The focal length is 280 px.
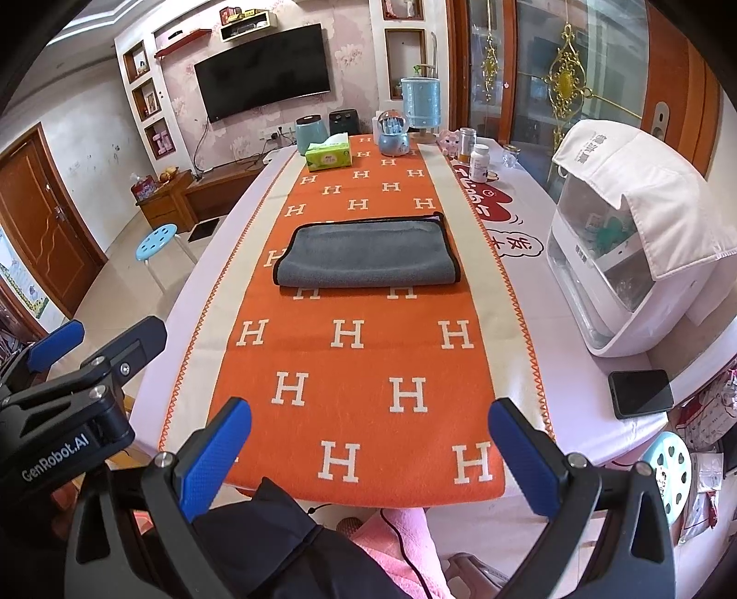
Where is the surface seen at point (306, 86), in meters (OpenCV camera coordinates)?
(-0.499, -1.797, 1.618)

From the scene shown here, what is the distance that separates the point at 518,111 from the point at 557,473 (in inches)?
43.14

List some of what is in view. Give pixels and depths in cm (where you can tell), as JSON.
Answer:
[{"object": "black phone", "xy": [640, 392]}, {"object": "cloth cover", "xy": [672, 203]}, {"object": "green tissue box", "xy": [330, 159], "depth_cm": 73.3}, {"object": "blue lamp", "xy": [419, 104], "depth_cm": 73.6}]

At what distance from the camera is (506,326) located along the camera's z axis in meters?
0.373

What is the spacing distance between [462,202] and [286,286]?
17.10 inches

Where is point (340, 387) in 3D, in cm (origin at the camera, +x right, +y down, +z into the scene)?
(-3.6, 8.8, 34.1)

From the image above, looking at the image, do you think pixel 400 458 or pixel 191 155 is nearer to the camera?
pixel 400 458

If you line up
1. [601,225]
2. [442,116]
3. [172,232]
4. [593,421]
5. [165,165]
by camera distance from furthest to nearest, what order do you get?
[165,165], [442,116], [172,232], [601,225], [593,421]

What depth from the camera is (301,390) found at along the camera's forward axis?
1.126 feet

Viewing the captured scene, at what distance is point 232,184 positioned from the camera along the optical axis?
1959 millimetres

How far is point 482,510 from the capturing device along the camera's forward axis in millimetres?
783

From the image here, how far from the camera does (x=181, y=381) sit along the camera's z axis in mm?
360

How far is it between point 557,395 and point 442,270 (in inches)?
9.78

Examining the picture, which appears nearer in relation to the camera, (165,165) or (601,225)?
(601,225)

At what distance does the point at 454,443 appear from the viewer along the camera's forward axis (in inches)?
11.21

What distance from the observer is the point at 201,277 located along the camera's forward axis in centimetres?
50.7

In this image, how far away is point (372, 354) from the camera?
367mm

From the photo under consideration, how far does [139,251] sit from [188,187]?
1162mm
